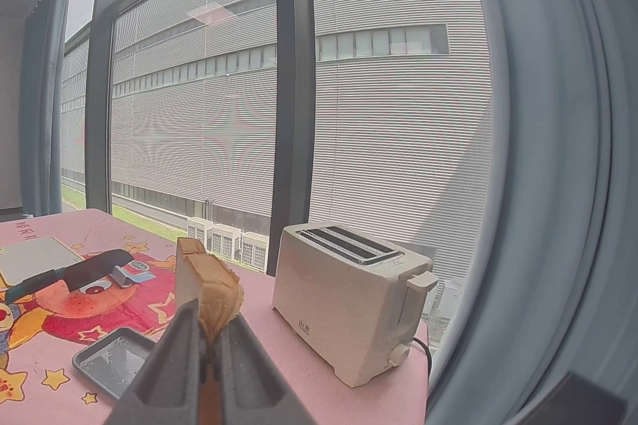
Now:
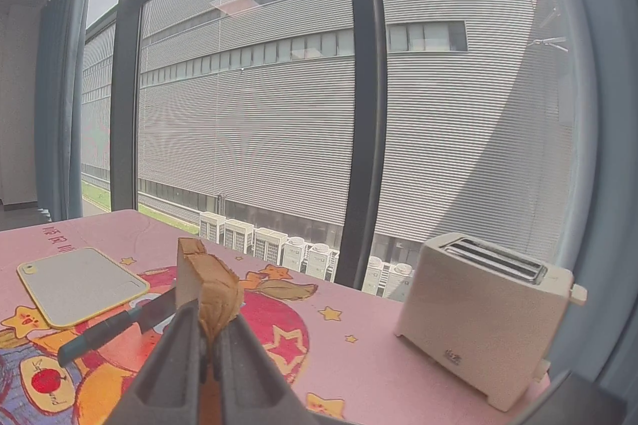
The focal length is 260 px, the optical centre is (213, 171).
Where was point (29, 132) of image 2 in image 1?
[14, 139]
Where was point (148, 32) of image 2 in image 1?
[120, 46]
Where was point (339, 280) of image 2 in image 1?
[270, 270]
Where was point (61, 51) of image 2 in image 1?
[42, 62]
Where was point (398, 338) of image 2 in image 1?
[271, 312]
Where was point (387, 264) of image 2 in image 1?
hidden
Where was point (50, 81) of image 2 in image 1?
[33, 90]
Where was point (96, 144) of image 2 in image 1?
[75, 151]
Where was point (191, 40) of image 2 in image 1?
[153, 55]
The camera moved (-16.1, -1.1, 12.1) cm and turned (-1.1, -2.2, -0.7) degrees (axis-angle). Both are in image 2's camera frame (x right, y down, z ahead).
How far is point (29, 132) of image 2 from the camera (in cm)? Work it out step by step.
Match in image 1: (14, 139)
Lens distortion: too large to triangulate
Estimated depth ~ 295.7 cm
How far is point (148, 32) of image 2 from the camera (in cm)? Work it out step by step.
Match in image 1: (120, 46)
Lens distortion: too large to triangulate
Estimated depth ~ 151.7 cm
